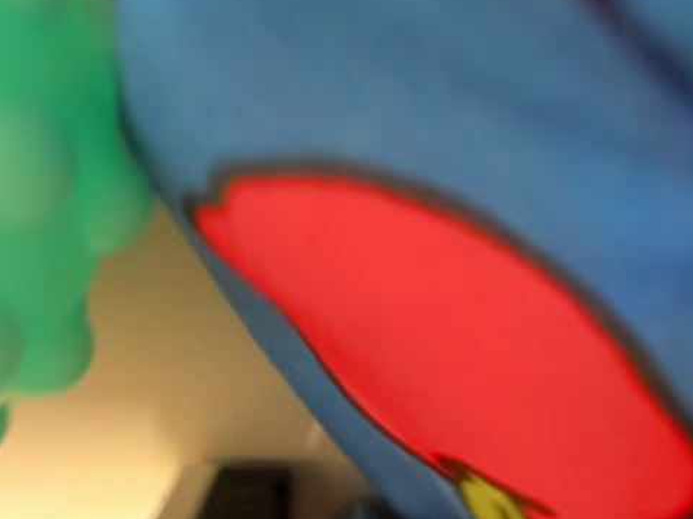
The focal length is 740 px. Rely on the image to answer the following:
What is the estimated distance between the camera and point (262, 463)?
0.358 ft

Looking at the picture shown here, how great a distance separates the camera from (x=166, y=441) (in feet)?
0.359

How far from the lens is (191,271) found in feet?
0.336

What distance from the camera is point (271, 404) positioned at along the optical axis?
0.349 feet

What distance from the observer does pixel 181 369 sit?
0.106m

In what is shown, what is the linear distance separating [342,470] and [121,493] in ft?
0.110

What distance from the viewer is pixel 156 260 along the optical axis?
102 millimetres

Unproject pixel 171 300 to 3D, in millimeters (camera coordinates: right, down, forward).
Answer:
(-24, 6, 104)

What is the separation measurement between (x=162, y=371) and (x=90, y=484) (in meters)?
0.022

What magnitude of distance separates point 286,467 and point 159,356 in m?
0.024

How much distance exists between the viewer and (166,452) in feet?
0.361

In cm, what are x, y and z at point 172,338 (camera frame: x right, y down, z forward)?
(-2.4, 1.1, 10.5)

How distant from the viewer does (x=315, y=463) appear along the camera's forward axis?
108mm

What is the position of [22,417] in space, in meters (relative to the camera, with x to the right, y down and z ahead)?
(-0.047, 0.023, 0.111)

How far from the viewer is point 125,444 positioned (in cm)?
11.0
